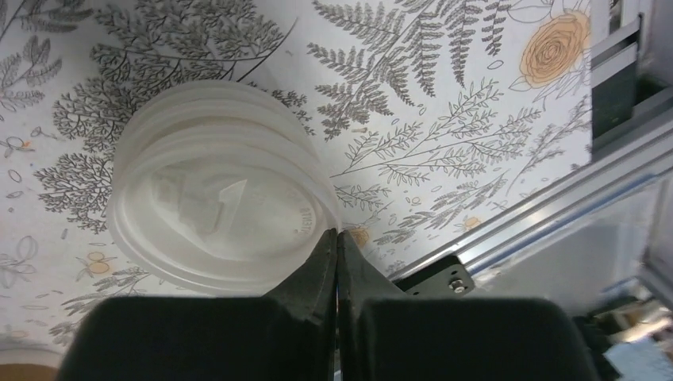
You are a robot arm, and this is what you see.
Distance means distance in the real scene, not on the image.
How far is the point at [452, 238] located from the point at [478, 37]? 0.169 metres
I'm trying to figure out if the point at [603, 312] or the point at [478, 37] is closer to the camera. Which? the point at [478, 37]
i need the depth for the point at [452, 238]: 0.294 metres
